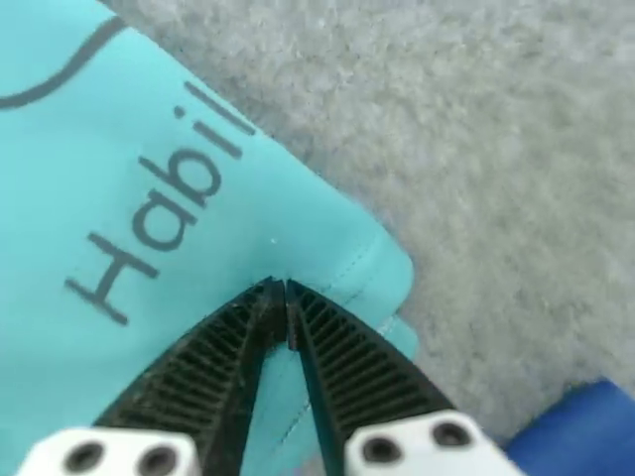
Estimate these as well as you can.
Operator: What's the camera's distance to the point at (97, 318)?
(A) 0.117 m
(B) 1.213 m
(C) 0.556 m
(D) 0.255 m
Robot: (A)
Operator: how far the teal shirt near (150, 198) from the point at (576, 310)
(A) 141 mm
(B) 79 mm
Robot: (A)
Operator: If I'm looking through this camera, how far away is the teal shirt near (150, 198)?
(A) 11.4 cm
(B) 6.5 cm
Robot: (A)
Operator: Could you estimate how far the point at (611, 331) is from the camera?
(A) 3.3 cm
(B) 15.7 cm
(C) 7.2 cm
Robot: (B)
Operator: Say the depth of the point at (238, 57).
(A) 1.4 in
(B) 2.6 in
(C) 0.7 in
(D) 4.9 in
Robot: (D)
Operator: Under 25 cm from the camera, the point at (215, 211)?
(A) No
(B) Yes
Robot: (B)
